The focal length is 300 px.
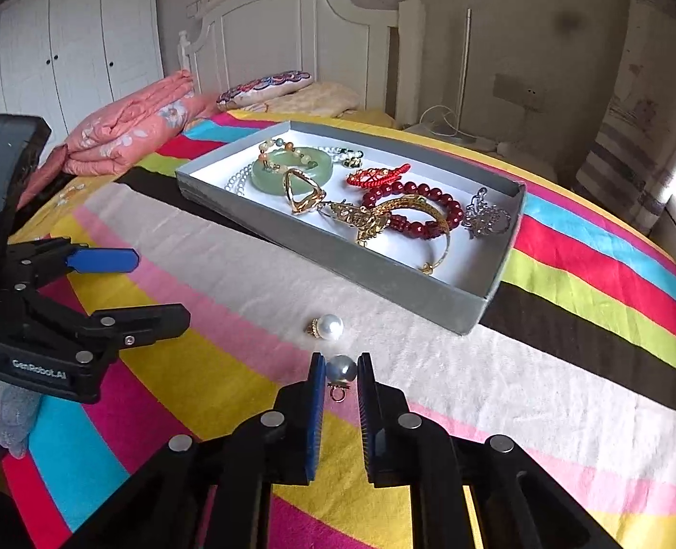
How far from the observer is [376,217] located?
0.620 feet

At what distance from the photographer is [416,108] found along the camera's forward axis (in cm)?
93.4

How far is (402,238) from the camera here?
0.21 m

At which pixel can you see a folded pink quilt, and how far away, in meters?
[131,130], 0.799 meters

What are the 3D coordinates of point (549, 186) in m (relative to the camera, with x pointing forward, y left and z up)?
(0.299, -0.270, 0.118)

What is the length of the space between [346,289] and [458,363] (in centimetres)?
7.8

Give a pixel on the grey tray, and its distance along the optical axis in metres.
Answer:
(386, 281), 0.161 metres

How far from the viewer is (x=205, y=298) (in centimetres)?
17.4

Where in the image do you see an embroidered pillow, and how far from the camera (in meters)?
(266, 88), 0.848 meters

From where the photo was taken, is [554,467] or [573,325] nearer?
[554,467]

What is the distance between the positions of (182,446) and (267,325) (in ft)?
0.33

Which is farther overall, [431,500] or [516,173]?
[516,173]

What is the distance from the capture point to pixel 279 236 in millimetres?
199

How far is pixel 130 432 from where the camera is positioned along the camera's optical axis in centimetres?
11.0

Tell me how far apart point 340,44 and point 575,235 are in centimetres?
111.0

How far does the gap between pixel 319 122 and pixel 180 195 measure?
0.854 feet

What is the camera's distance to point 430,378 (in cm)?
13.5

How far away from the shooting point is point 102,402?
0.12m

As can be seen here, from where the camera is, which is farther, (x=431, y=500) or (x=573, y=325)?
(x=573, y=325)

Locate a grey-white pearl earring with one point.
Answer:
[342, 368]

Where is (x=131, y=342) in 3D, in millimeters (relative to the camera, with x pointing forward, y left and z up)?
(105, 91, -28)
